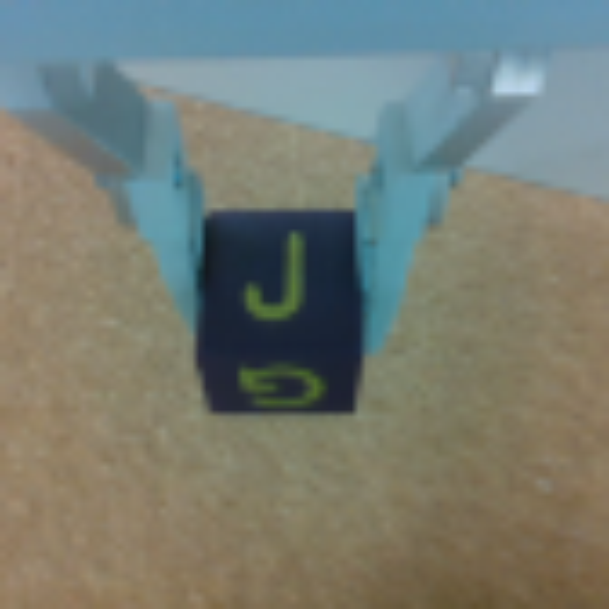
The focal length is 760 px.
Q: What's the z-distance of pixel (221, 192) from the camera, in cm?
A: I'd say 49.0 cm.
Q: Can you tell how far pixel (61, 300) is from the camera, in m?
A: Pixel (61, 300) sits about 0.430 m away.
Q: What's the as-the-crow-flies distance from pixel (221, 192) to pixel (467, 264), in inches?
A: It's about 6.4 in.
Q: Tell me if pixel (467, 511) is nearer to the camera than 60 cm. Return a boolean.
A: True
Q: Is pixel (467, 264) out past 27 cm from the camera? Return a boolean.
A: True
